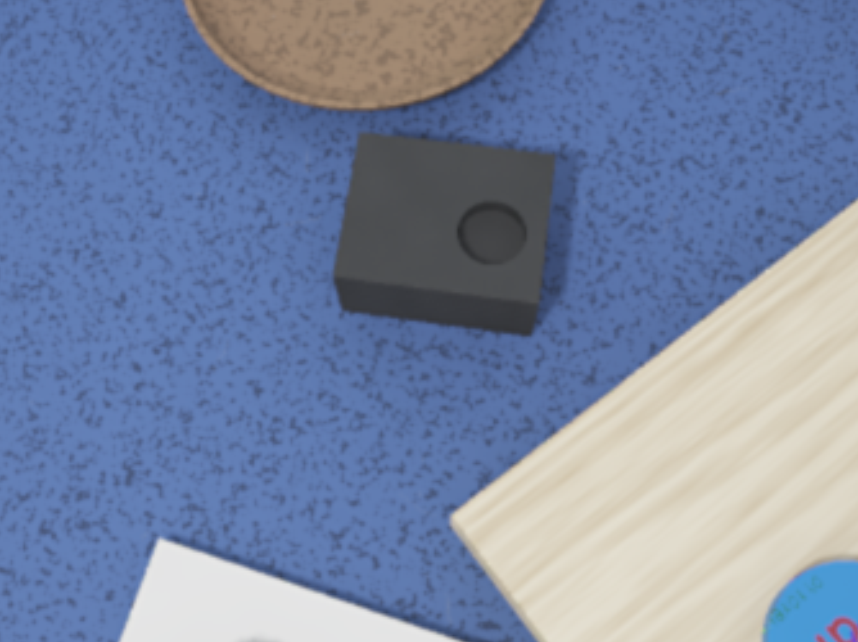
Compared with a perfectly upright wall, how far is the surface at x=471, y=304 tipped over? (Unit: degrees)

2

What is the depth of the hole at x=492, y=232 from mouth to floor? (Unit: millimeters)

8

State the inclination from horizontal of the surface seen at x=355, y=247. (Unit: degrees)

0

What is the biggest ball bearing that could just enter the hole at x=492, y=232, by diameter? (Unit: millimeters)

24

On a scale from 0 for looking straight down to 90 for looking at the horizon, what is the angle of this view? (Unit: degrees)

18

